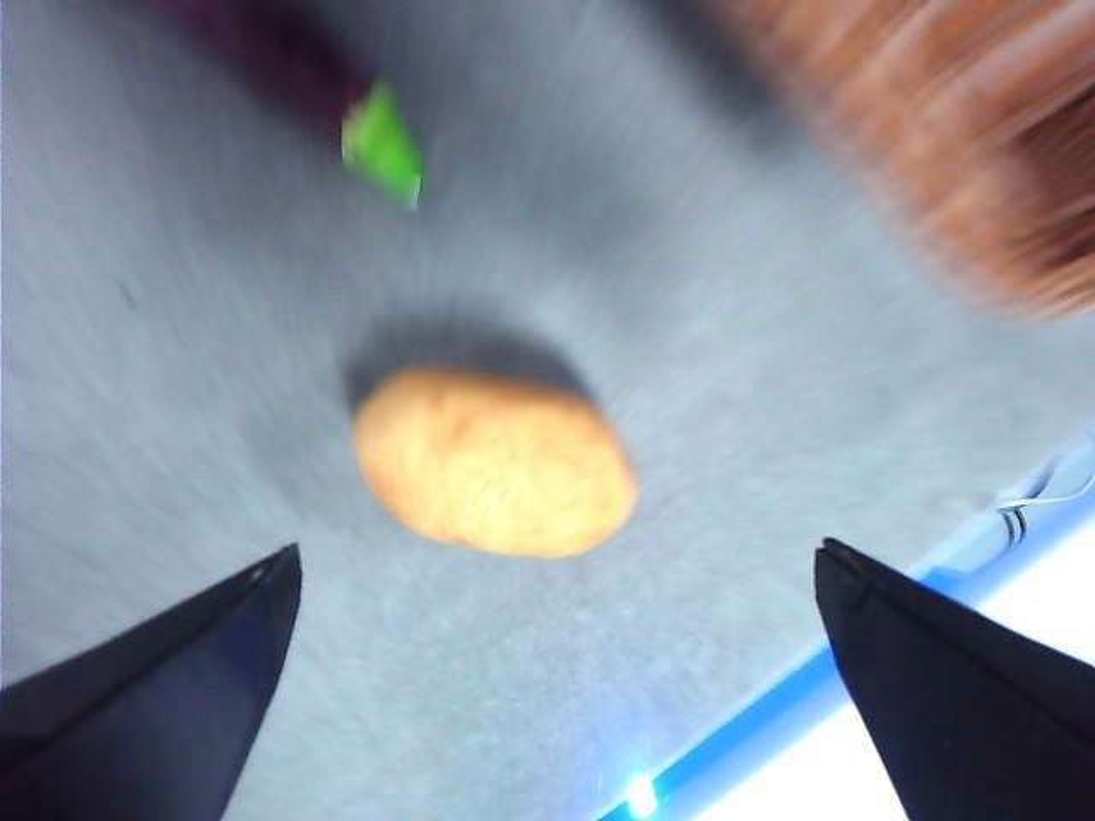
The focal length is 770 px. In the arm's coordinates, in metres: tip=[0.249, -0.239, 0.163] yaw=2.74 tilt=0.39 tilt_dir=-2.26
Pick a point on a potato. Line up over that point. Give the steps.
Potato: at (493, 464)
Spot straight below the gripper: (522, 505)
Offset right in the picture ≈ -0.009 m
Offset up in the picture ≈ 0.013 m
Picture right, in the arm's axes = (cos(yaw), sin(yaw)) = (cos(2.74), sin(2.74)) = (-0.920, 0.391)
Picture up, in the arm's axes = (-sin(yaw), cos(yaw)) = (-0.391, -0.920)
Move = offset right × picture right + offset up × picture up = -0.009 × (-0.920, 0.391) + 0.013 × (-0.391, -0.920) = (0.003, -0.015) m
Target = tip + move = (0.249, -0.239) + (0.003, -0.015) = (0.252, -0.254) m
Distance to move = √(0.003² + (-0.015)²) = 0.015 m
Lined up before the move (within 0.02 m)? 0.015 < 0.02, so yes
